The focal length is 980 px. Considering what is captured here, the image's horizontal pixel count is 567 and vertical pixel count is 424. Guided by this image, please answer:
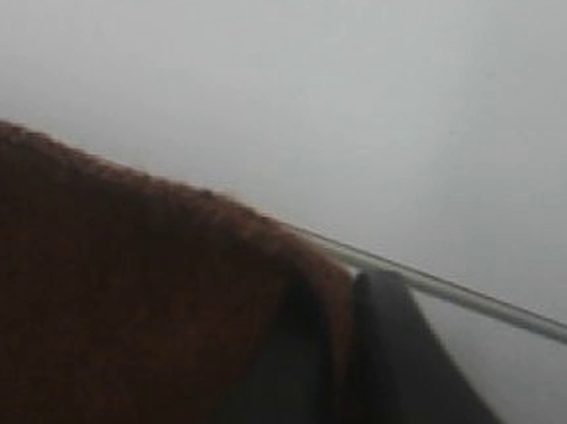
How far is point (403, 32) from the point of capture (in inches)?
8.32

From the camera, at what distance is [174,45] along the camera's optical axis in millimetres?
209

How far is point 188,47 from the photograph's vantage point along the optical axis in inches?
8.22

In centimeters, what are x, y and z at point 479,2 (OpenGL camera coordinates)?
(4.4, 4.7, -21.5)

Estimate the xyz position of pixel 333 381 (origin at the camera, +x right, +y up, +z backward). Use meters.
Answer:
(0.005, -0.016, -0.098)

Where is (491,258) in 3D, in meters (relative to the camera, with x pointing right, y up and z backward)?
(0.041, -0.009, -0.191)

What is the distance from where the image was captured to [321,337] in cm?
10.1

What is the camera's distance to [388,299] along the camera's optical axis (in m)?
0.11

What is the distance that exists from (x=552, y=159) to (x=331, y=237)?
4.9 centimetres

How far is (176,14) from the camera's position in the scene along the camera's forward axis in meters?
0.21

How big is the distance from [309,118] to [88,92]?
0.05 meters

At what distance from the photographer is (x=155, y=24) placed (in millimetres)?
211

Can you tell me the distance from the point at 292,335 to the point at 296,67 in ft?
0.38

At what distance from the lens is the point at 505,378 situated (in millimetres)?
182

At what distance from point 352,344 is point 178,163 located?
0.10 meters

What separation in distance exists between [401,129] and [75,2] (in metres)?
0.08

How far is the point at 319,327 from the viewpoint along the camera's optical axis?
103 mm
